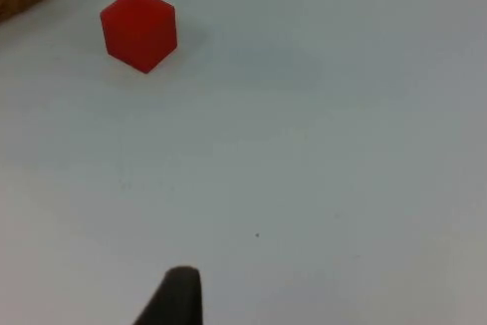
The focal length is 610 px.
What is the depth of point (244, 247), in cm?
43.9
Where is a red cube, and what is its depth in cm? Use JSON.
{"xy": [139, 22], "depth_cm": 53.5}
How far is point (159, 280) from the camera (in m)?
0.423
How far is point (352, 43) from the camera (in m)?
0.589
